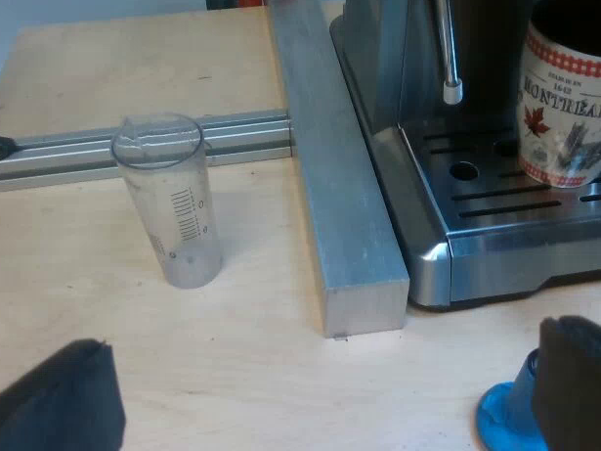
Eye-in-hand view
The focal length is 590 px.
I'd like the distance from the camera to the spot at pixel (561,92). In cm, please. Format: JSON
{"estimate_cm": 32.4}

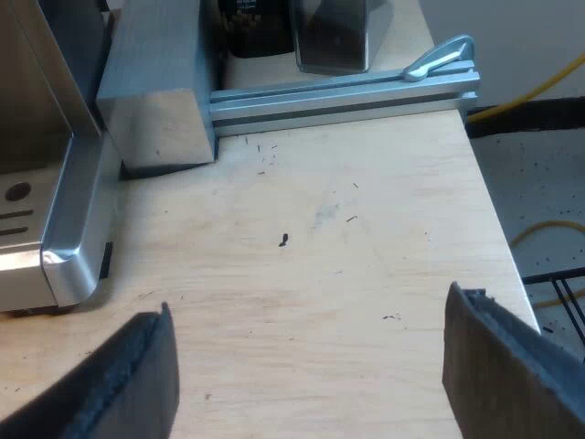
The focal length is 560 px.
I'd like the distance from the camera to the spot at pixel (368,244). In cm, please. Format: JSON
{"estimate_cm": 42.5}

